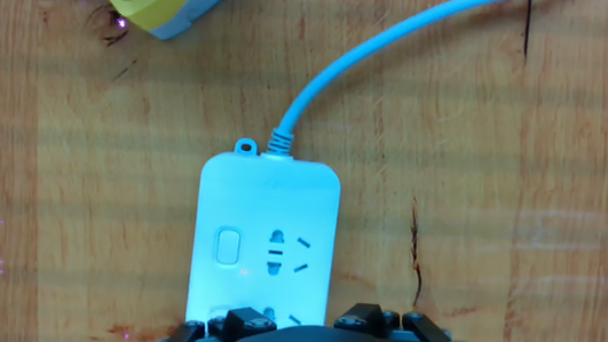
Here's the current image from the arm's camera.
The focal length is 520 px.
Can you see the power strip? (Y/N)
Y

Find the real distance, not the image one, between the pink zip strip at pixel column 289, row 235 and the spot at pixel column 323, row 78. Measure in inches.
No pink zip strip in view

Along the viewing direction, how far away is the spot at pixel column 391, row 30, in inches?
11

